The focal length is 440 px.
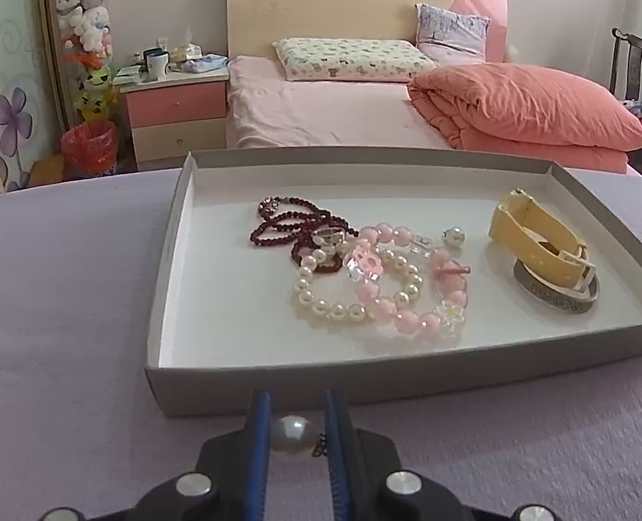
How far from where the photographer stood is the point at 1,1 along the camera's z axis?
3.634 feet

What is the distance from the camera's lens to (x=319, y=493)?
0.15 m

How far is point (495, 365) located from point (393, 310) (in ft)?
0.19

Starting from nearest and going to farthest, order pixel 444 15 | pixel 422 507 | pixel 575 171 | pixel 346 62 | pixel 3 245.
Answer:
pixel 422 507 → pixel 3 245 → pixel 575 171 → pixel 346 62 → pixel 444 15

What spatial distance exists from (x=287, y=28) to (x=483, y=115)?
4.061 ft

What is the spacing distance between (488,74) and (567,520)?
1.30 meters

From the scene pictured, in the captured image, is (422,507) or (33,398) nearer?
(422,507)

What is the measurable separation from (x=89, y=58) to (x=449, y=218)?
1.94m

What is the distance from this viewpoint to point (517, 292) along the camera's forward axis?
0.26m

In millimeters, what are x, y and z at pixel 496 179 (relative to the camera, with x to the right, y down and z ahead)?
(156, -74, 362)

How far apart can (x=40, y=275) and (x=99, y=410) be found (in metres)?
0.13

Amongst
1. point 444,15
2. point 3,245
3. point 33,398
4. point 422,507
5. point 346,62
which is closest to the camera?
point 422,507

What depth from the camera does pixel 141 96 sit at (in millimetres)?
1667

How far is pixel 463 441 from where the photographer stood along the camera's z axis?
176 mm

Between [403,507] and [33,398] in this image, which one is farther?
[33,398]

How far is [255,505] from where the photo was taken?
0.236 feet

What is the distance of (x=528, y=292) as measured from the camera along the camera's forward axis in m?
0.26

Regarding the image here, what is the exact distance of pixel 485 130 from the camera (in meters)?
1.10

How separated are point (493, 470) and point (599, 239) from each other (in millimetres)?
236

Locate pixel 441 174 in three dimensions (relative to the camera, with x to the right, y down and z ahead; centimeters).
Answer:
(10.2, -7.4, 35.5)

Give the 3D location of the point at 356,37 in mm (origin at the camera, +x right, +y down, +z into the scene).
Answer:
(185, -1114, 1976)

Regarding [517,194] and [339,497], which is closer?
[339,497]

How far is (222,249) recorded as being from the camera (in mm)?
274
